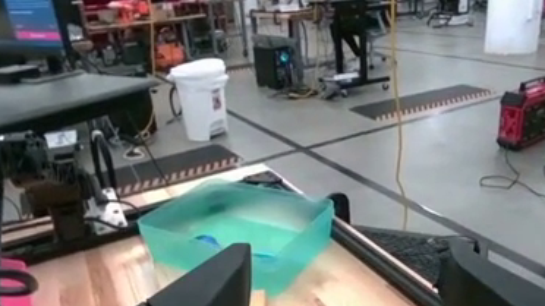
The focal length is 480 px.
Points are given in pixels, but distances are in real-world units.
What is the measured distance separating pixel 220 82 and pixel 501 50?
357.2 cm

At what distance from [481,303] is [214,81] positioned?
409.3 centimetres

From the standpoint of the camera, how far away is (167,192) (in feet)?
3.272

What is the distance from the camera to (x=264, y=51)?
575.3cm

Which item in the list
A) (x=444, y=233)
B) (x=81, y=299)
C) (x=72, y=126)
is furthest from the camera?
(x=444, y=233)

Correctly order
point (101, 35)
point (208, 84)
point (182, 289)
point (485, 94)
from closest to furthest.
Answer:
point (182, 289) → point (208, 84) → point (485, 94) → point (101, 35)

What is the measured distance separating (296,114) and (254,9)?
1717 mm

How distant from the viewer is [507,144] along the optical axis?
3.540 metres

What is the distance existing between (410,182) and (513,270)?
1110 mm

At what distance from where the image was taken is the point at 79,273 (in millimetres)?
737

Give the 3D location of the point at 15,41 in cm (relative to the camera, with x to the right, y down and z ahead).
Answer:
(-65.3, -28.1, 126.3)

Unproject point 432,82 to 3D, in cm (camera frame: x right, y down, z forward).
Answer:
(186.7, -80.9, 547.1)

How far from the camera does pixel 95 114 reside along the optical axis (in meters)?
1.301

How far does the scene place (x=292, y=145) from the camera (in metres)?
4.024

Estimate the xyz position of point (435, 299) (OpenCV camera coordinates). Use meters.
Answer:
(0.203, 0.182, 0.566)

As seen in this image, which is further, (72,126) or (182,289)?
(72,126)

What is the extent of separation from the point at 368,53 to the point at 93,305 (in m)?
5.508

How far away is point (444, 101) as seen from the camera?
16.212 ft

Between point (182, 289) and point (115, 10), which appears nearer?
point (182, 289)

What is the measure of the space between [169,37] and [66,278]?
5.514 metres

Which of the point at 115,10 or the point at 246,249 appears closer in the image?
the point at 246,249

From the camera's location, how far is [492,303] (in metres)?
0.075

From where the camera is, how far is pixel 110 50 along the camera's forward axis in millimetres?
5404
